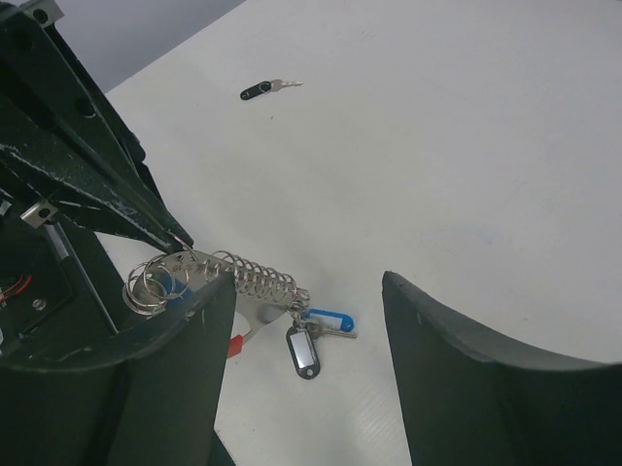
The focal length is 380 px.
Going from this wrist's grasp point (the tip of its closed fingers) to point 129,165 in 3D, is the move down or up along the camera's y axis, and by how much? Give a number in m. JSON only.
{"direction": "up", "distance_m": 0.053}

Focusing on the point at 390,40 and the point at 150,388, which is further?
the point at 390,40

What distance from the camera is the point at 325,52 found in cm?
56.1

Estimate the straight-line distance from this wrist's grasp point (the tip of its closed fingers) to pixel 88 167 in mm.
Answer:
117

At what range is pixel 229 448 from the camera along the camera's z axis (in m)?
0.316

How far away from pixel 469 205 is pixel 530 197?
58 mm

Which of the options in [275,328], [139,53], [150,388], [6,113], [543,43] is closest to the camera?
[150,388]

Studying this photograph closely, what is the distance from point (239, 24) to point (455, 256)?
55.4 cm

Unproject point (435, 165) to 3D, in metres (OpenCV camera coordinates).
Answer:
(0.136, -0.080, 0.417)

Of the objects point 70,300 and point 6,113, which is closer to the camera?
point 6,113

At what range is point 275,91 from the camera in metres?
0.539

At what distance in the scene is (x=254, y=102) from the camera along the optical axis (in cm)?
53.8

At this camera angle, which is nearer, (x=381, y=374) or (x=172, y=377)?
(x=172, y=377)

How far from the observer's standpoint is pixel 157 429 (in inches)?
3.03

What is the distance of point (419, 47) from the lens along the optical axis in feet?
1.717

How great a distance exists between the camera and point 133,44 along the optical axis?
2.253 ft

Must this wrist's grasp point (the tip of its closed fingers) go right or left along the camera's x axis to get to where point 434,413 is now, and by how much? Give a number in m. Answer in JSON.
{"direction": "right", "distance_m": 0.031}

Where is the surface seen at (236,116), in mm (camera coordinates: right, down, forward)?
(-106, -170, 530)

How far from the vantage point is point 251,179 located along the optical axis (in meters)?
0.465

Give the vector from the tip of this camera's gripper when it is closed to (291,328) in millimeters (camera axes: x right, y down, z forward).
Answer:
(-18, 66, 201)

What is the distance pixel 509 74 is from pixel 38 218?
0.508 m

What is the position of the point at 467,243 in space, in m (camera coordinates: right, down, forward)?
(0.150, 0.005, 0.364)

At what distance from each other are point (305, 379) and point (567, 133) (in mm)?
372

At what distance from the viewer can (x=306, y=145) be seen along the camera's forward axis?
0.473 metres

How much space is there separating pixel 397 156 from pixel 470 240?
0.429 feet

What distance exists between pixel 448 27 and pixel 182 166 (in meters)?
0.419

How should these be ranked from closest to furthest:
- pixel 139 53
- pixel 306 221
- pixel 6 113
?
pixel 6 113
pixel 306 221
pixel 139 53
